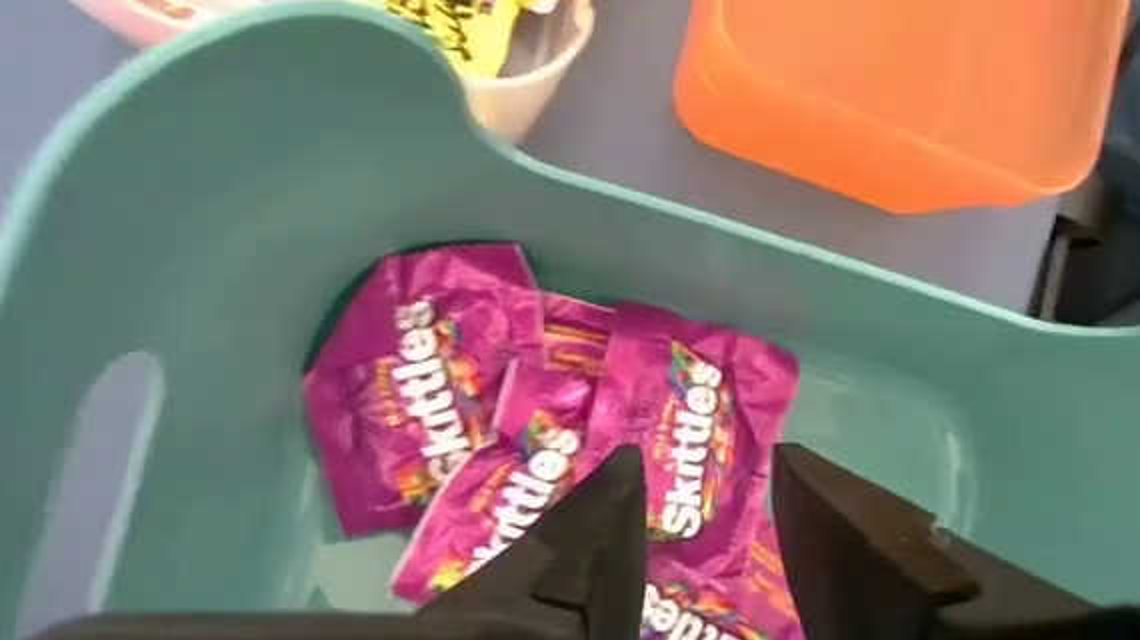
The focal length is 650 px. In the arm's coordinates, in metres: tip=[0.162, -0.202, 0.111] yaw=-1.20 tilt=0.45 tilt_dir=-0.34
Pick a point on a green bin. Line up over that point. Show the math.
Green bin: at (241, 139)
Spot straight below the gripper: (576, 420)
Gap right in the picture ~ -0.076 m
Gap up in the picture ~ 0.059 m
Picture right, in the arm's axes = (cos(yaw), sin(yaw)) = (cos(-1.20), sin(-1.20)) = (0.362, -0.932)
Picture up, in the arm's axes = (-sin(yaw), cos(yaw)) = (0.932, 0.362)
Move = gap right * picture right + gap up * picture up = -0.076 * (0.362, -0.932) + 0.059 * (0.932, 0.362) = (0.027, 0.092) m
Target = tip + move = (0.162, -0.202) + (0.027, 0.092) = (0.189, -0.110) m
Distance to move = sqrt(0.027**2 + 0.092**2) = 0.096 m
Lined up before the move (within 0.02 m)? 0.096 >= 0.02, so no
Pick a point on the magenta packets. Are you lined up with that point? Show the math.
Magenta packets: at (691, 433)
Spot straight below the gripper: (576, 420)
Gap right in the picture ~ 0.039 m
Gap up in the picture ~ -0.005 m
Picture right, in the arm's axes = (cos(yaw), sin(yaw)) = (cos(-1.20), sin(-1.20)) = (0.362, -0.932)
Picture up, in the arm's axes = (-sin(yaw), cos(yaw)) = (0.932, 0.362)
Move = gap right * picture right + gap up * picture up = 0.039 * (0.362, -0.932) + (-0.005) * (0.932, 0.362) = (0.009, -0.038) m
Target = tip + move = (0.162, -0.202) + (0.009, -0.038) = (0.171, -0.240) m
Distance to move = sqrt(0.009**2 + (-0.038)**2) = 0.039 m
Lined up (within 0.02 m)? 0.039 >= 0.02, so no
